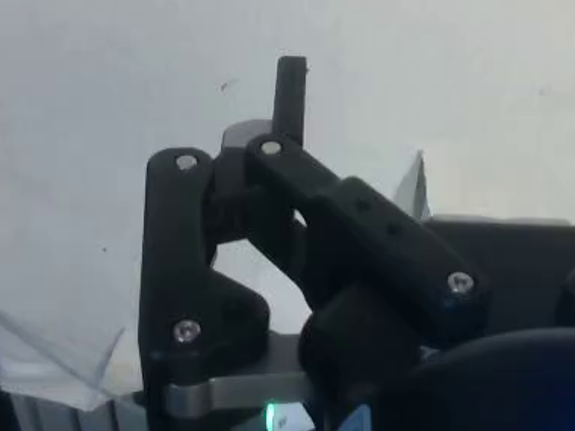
**Question:** Please tell me the depth of the point at (267, 49) as seen from the camera.
**Answer:** 640 mm.

**Question:** Work out how far the point at (152, 43) is from the camera's viewpoint.
**Answer:** 643 mm.

**Question:** How far does the camera sit from the point at (127, 282)?
**Answer:** 834 mm.

**Question:** Give me the difference in range between the point at (509, 65) and the point at (460, 321), the first being farther.
**Answer:** 506 mm.

